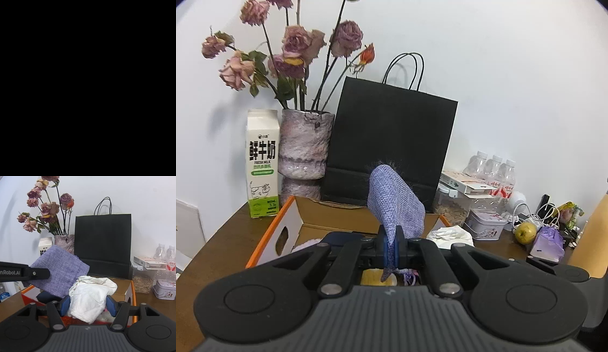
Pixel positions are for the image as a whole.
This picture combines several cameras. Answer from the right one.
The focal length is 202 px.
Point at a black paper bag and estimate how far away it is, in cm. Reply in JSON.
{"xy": [392, 141], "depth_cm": 42.7}
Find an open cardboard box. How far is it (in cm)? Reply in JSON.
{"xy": [289, 225], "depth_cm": 33.4}
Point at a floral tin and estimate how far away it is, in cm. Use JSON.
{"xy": [486, 226], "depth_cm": 49.5}
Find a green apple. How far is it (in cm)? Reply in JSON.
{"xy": [526, 233], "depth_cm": 48.6}
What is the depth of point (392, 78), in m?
0.48
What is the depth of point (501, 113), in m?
0.54
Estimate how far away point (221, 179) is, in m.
0.50
